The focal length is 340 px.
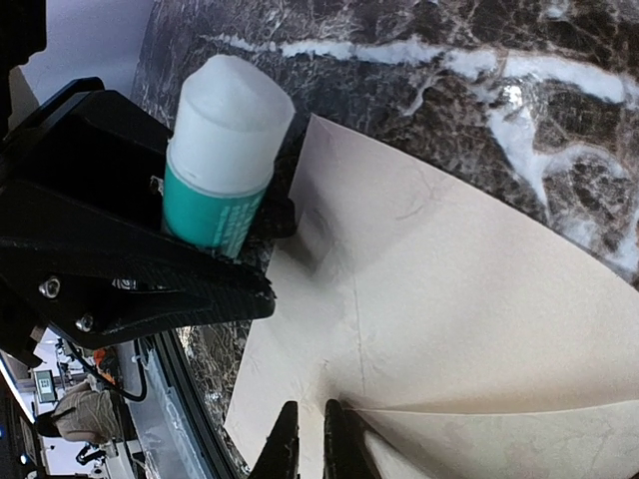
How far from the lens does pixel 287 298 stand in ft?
0.369

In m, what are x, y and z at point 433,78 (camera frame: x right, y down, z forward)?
(0.027, -0.036, 0.066)

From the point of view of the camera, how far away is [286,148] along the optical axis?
0.362ft

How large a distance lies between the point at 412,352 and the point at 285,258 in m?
0.054

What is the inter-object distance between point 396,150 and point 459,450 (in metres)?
0.071

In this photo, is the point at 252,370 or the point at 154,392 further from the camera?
the point at 154,392

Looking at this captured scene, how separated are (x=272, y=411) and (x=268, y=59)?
0.138 metres

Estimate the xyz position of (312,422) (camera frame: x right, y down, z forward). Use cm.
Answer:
(0.1, 6.1, 10.4)

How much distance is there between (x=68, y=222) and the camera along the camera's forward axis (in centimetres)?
6.6

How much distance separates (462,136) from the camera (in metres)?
0.062

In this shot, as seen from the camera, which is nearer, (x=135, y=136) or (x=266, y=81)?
(x=266, y=81)

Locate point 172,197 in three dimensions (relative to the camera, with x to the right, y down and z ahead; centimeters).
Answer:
(-2.9, -0.9, 6.8)

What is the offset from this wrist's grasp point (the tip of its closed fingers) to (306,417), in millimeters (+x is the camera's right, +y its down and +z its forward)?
(-2, 9, 13)

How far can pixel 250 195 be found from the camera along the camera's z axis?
67 millimetres

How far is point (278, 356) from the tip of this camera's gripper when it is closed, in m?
0.029

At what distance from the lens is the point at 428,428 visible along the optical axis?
6.9 centimetres

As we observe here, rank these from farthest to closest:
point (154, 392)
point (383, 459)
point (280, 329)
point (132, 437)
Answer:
point (132, 437)
point (154, 392)
point (280, 329)
point (383, 459)

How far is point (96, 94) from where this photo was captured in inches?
3.62

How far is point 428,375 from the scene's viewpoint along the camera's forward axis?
0.070 meters

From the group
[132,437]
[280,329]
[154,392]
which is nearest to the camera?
[280,329]

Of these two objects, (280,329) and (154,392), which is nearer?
(280,329)

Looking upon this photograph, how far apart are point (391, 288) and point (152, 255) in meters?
0.056

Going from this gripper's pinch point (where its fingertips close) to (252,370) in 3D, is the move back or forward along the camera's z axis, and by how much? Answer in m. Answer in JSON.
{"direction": "forward", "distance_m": 0.041}

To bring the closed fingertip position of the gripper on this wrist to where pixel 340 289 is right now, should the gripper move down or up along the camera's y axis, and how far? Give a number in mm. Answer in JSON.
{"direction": "up", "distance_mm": 39}

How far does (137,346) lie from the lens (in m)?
0.335

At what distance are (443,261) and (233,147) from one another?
0.047 metres
